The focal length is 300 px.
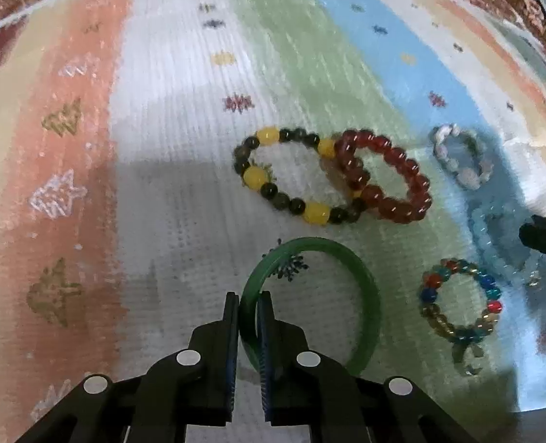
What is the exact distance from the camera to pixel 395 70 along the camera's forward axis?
24.8cm

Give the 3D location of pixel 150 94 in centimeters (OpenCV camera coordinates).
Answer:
(-8.9, -9.6, 19.4)

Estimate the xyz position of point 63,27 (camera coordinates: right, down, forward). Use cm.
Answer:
(-24.6, -24.1, 23.6)

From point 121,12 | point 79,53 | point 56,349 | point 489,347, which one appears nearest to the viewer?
point 56,349

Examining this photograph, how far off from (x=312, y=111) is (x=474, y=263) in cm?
15.8

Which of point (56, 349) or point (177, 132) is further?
point (177, 132)

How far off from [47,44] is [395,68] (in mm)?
381

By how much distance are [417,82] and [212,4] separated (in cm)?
23.3

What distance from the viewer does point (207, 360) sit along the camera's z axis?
7.7 cm

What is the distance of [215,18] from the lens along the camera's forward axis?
9.85 inches

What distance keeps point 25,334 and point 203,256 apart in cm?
11.5

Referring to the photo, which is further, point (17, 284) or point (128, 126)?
point (128, 126)

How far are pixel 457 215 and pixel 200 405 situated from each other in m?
0.201

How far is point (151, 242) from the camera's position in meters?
0.149

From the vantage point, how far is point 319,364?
0.075 m

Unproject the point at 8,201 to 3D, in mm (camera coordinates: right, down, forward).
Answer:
(-181, -16, 145)

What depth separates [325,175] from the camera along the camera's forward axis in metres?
0.182

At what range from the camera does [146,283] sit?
0.457ft

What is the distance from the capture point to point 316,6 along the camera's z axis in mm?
288

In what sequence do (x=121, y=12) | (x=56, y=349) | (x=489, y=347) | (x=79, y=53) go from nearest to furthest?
(x=56, y=349)
(x=489, y=347)
(x=79, y=53)
(x=121, y=12)

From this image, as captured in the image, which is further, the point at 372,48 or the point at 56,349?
the point at 372,48

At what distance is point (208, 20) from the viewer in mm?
247

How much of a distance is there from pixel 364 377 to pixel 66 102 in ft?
0.930
